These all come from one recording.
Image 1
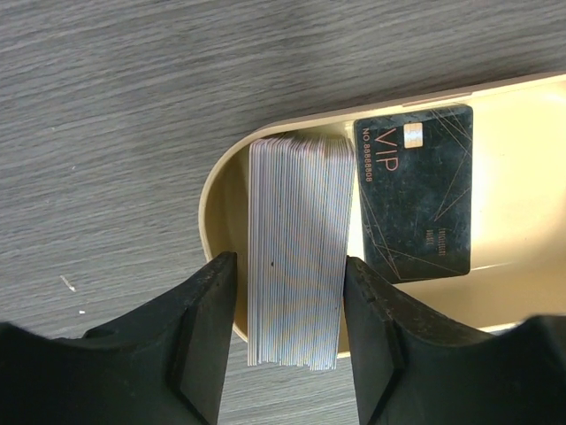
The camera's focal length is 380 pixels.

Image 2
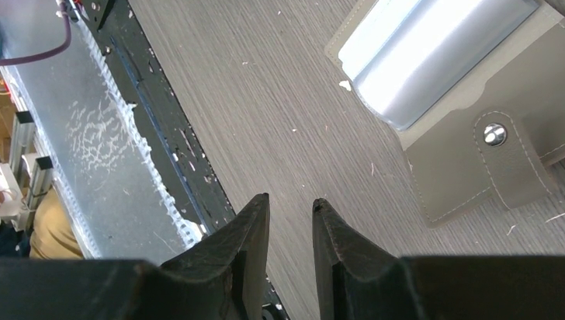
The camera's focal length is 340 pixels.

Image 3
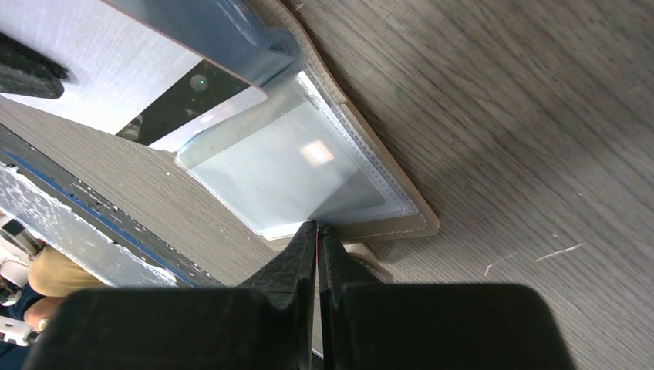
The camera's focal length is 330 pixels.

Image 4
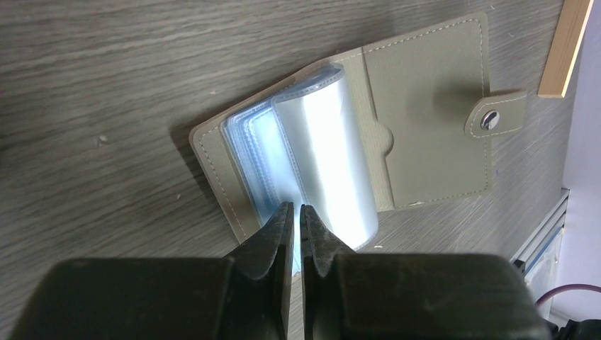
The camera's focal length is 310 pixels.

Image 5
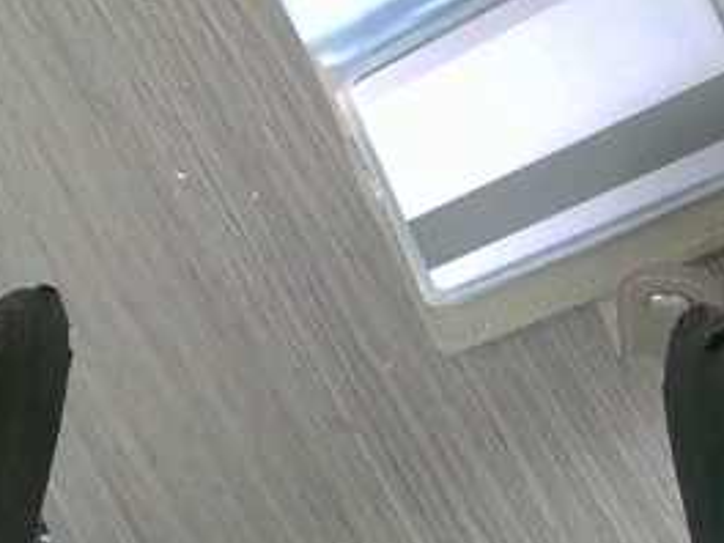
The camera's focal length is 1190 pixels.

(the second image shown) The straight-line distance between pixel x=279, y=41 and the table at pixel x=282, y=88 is 38 mm.
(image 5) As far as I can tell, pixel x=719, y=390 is 126 mm from the camera.
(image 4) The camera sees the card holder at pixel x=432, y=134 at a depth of 165 mm.
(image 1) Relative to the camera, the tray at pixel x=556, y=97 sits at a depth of 170 mm.
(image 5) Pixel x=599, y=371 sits 280 mm from the camera.
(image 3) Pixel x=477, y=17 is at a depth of 70 mm.
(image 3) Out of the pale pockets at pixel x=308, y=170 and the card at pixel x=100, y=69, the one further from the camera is the pale pockets.
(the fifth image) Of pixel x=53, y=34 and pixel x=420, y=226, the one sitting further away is pixel x=53, y=34.
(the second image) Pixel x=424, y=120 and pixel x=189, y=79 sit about 252 mm from each other.
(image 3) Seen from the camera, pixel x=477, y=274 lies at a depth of 129 mm.
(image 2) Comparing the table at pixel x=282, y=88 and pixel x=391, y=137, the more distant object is the table at pixel x=282, y=88.
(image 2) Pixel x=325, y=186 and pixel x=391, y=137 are 73 mm apart.
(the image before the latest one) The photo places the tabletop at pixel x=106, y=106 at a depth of 107 mm.
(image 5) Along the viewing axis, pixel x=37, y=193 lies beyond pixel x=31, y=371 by 207 mm.
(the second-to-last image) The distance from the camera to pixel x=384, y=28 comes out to 181 mm.
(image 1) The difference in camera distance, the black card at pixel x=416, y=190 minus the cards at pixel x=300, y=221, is 46 mm.
